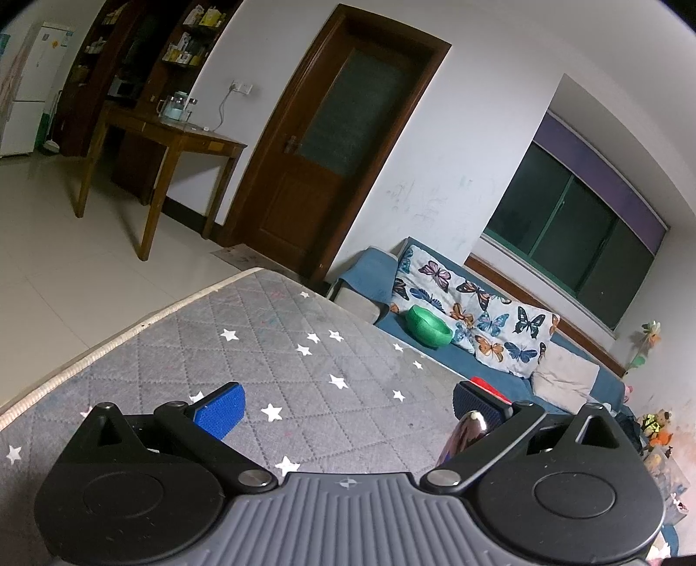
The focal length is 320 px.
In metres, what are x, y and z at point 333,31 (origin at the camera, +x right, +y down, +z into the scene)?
(-0.113, -1.985, 1.702)

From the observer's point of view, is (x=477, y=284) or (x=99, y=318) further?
(x=477, y=284)

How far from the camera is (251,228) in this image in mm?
2485

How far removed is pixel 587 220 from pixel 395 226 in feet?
6.446

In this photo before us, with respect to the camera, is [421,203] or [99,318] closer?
[99,318]

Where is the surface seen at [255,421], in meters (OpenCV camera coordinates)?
(-0.095, 0.116, 0.302)

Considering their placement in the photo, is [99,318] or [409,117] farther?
[409,117]

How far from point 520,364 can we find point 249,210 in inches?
88.28

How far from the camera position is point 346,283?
4.439 feet

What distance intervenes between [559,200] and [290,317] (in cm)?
288.2

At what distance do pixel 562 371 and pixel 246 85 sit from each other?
309.7 cm

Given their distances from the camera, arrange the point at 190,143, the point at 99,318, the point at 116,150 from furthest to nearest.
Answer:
the point at 116,150
the point at 190,143
the point at 99,318

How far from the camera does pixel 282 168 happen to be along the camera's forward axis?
2.318 m

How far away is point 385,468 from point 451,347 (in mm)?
1483

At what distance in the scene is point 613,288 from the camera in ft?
8.037

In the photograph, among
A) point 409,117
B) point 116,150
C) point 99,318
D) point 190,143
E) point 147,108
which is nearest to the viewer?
point 99,318

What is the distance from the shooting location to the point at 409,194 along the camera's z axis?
2020 millimetres

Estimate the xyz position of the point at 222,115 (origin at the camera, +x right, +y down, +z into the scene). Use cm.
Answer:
(-97.0, -146.3, 202.3)

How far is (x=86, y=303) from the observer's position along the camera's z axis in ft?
3.725

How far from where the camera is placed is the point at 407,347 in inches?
25.28

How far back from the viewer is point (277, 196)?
95.36 inches

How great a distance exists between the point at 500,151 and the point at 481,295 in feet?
3.227

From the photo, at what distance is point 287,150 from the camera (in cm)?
225.3
